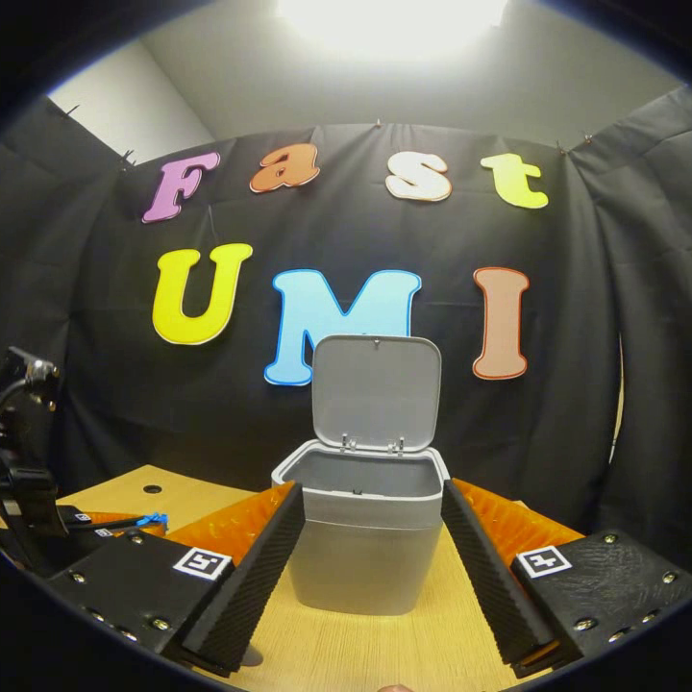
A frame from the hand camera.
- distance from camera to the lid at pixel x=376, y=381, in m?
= 0.448
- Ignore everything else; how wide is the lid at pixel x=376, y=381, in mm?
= 193
